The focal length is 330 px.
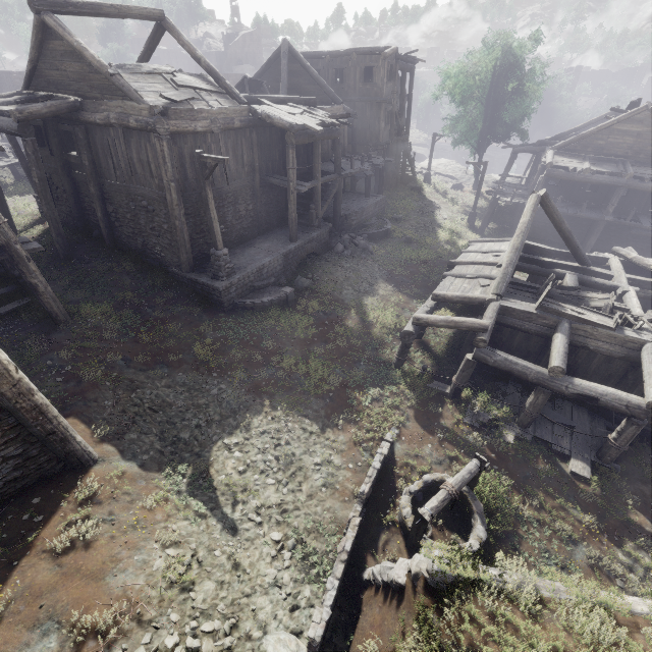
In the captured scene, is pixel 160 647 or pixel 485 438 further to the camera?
pixel 485 438

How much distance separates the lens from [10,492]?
617cm

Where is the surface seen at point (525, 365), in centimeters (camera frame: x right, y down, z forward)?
(623, 123, 1020)

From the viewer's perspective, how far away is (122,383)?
31.4 ft

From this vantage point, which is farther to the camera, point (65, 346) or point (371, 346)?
point (371, 346)

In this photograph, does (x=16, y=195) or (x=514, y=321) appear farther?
(x=16, y=195)

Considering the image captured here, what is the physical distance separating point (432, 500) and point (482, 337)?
5.58 m

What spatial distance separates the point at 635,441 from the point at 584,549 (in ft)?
16.9

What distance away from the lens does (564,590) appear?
493 centimetres

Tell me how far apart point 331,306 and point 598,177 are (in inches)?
799

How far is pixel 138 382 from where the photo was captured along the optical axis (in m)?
9.94

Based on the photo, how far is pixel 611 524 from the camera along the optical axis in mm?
8648

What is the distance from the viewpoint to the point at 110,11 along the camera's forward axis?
41.9 feet

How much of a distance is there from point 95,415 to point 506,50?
39.3 meters

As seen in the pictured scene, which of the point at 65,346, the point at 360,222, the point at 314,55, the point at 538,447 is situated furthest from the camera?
the point at 314,55

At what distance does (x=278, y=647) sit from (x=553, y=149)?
1207 inches

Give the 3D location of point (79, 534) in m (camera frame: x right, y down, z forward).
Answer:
(-4.51, 3.82, 5.97)

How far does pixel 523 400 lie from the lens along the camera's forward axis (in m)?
11.9

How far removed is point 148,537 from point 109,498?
48.3 inches

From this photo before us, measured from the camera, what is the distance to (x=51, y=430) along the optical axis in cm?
633

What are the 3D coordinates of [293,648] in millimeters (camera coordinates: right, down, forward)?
(-559, 5614, 5676)

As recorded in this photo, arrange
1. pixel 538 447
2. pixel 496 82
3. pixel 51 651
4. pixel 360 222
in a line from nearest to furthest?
1. pixel 51 651
2. pixel 538 447
3. pixel 360 222
4. pixel 496 82

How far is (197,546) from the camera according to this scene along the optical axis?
22.2 feet
